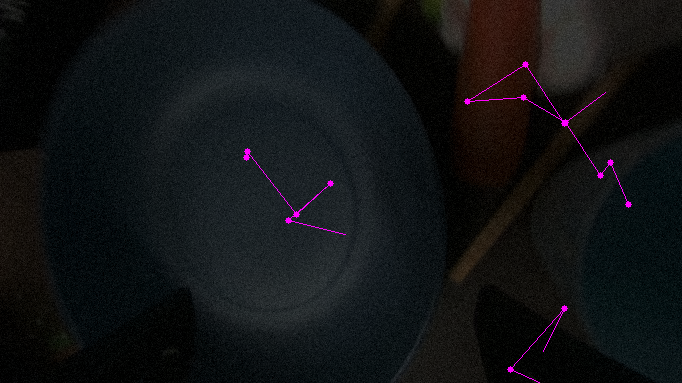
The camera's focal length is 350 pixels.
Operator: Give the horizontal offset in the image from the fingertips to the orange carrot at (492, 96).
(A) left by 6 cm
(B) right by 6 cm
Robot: B
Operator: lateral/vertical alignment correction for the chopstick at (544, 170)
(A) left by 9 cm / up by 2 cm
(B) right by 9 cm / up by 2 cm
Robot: B
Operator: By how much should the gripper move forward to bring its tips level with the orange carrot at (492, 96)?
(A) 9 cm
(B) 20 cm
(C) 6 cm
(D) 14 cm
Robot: C
